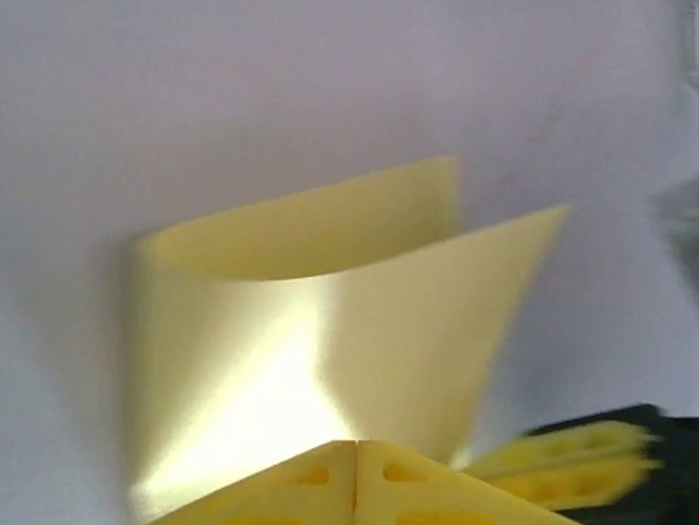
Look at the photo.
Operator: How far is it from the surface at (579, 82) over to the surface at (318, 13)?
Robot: 4.3 inches
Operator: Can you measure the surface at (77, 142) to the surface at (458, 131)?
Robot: 3.9 inches
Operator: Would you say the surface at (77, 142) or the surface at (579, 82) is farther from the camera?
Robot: the surface at (579, 82)
